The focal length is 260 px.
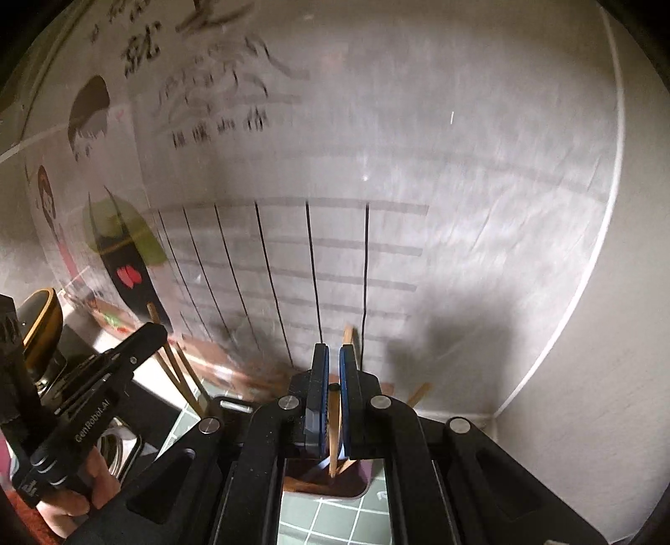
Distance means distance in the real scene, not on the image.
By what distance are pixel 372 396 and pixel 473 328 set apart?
15.0cm

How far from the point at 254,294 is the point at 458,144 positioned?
20.8cm

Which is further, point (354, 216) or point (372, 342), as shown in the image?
point (372, 342)

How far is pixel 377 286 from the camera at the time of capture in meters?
0.194

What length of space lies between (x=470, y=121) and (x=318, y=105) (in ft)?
0.292

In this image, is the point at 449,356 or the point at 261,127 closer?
the point at 261,127

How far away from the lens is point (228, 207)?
18.6 centimetres

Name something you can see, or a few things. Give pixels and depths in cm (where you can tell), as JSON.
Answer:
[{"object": "green grid mat", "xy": [327, 520]}, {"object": "poster wall", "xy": [377, 167], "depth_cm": 14.2}, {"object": "white-rimmed holder", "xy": [354, 482], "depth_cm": 19.0}, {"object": "metal bowl", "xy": [112, 450]}]

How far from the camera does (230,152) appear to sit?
157 mm

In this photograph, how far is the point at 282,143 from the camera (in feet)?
0.479

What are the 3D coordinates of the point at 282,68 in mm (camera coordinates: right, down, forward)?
(-32, -132, 114)

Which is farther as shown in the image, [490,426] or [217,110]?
[490,426]

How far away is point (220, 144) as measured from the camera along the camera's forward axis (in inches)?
6.08

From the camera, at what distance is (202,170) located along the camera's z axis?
0.171 metres

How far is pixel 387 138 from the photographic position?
13.0 centimetres

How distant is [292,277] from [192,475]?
176 millimetres

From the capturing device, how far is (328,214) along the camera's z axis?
6.66 inches

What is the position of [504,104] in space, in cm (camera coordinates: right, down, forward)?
(9.6, -10.1, 9.4)
